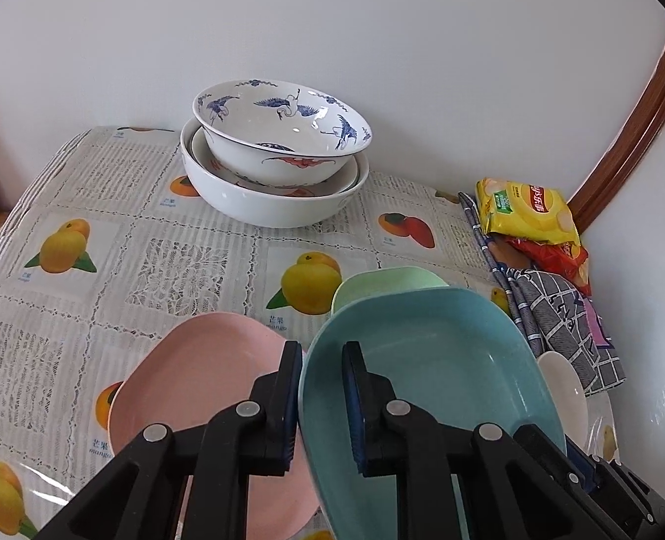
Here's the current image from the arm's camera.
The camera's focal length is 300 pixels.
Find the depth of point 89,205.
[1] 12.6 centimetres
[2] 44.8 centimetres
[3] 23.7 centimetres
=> 3
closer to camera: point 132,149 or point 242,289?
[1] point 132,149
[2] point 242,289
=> 2
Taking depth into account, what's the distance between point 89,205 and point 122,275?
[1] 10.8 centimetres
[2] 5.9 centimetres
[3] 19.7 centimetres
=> 1
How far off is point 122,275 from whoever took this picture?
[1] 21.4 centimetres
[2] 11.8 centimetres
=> 1
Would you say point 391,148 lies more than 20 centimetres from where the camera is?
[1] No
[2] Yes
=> 2
